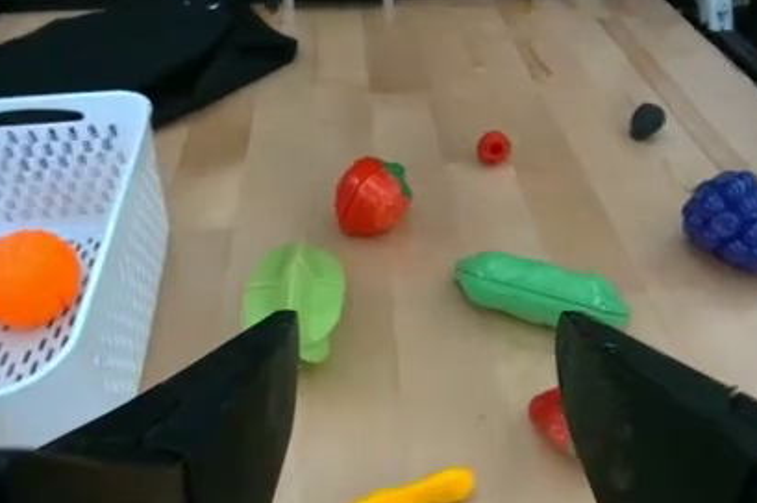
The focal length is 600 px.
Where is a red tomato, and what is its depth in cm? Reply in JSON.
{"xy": [374, 195], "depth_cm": 34.3}
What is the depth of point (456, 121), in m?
0.465
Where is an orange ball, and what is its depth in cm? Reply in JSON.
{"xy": [24, 274], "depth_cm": 29.6}
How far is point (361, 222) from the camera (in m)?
0.351
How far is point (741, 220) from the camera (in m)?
0.321
